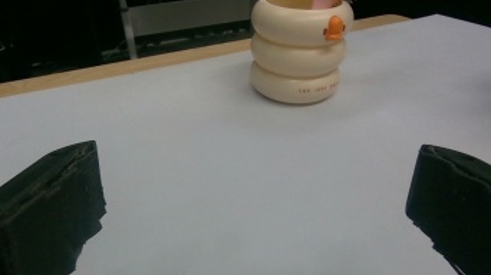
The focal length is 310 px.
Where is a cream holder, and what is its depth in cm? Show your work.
Location: (297, 45)
Endpoints: (251, 46), (345, 48)
Apparent size = √((345 - 251)² + (48 - 46)²) = 94 px
Real size ≈ 9.8 cm
Depth = focal length · real size / apparent size = 310 · 9.8 / 94 = 32.3 cm
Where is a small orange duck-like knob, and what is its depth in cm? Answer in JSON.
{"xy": [333, 30], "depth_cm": 28.9}
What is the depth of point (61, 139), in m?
0.302
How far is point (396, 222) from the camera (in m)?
0.217
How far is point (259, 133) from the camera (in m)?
0.303
